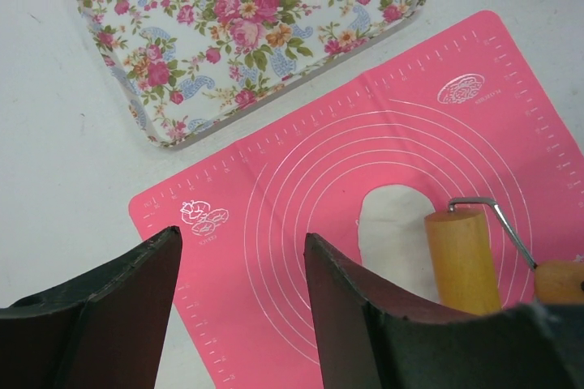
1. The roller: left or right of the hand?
right
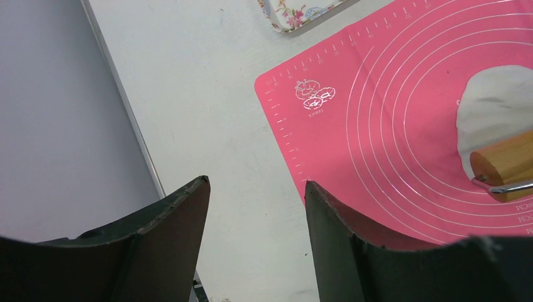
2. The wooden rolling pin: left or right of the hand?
right
